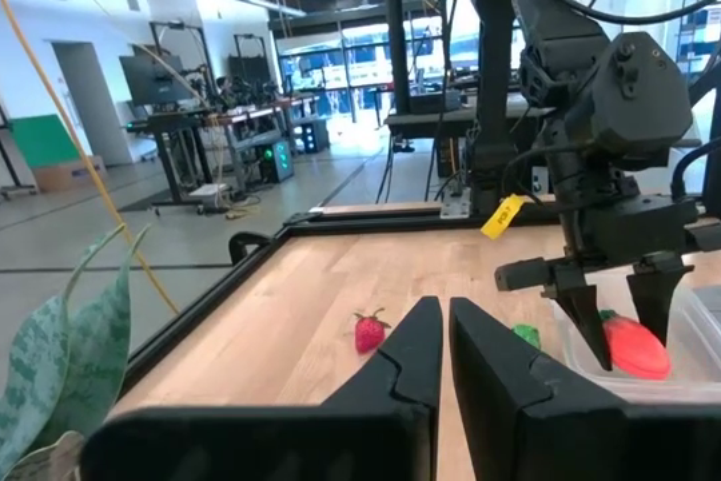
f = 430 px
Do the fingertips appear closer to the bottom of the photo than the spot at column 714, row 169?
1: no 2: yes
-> 2
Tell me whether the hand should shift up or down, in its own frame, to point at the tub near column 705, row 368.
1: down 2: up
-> 1
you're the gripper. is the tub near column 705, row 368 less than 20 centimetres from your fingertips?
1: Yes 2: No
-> 2
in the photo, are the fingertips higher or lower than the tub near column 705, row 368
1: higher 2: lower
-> 1
